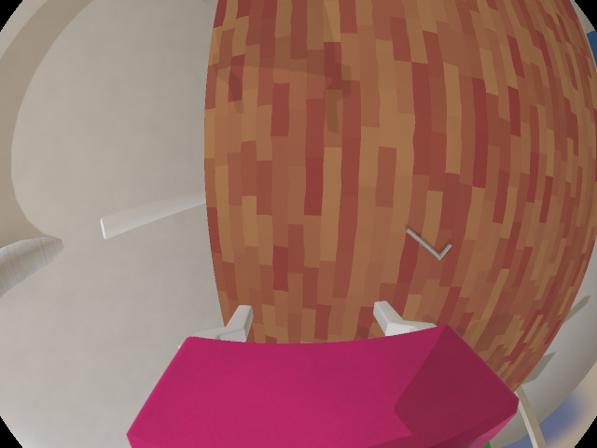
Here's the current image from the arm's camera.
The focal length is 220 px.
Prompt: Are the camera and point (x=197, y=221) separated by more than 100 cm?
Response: no

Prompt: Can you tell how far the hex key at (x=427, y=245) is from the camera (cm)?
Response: 19.6 cm

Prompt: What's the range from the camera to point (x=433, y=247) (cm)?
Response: 19.9 cm

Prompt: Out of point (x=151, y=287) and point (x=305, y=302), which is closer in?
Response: point (x=305, y=302)

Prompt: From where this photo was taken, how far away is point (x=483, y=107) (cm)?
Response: 14.6 cm

